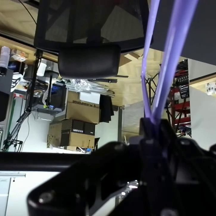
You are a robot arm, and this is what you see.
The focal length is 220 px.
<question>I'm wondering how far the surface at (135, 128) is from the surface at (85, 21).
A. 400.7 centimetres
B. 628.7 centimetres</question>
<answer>A</answer>
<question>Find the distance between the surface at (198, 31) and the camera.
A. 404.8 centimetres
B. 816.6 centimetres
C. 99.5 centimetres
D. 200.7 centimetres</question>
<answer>C</answer>
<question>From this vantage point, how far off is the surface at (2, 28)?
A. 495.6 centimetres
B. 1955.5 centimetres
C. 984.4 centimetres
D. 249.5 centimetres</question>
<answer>D</answer>
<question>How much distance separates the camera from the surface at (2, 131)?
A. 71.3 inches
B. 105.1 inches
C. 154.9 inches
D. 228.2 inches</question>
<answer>B</answer>
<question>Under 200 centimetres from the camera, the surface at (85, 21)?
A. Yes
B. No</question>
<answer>A</answer>
